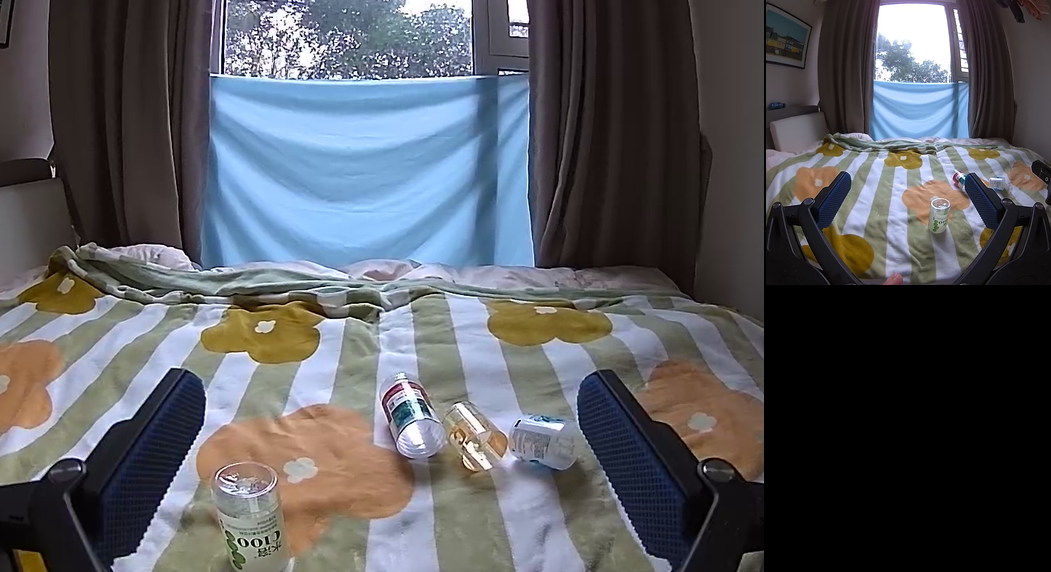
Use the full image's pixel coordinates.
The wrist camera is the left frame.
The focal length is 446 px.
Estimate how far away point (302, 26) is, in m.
1.39
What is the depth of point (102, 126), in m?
1.26
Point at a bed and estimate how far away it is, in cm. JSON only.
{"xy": [716, 334], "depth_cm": 64.0}
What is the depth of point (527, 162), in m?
1.34
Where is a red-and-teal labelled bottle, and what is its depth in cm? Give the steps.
Location: (407, 418)
Edges: (390, 428), (432, 407)
Span in the image = sqrt((432 - 390)**2 + (428 - 407)**2) = 47 px
Actual span ~ 5.7 cm
Distance from the camera = focal length * actual span / span in the image = 446 * 5.7 / 47 = 54.1 cm
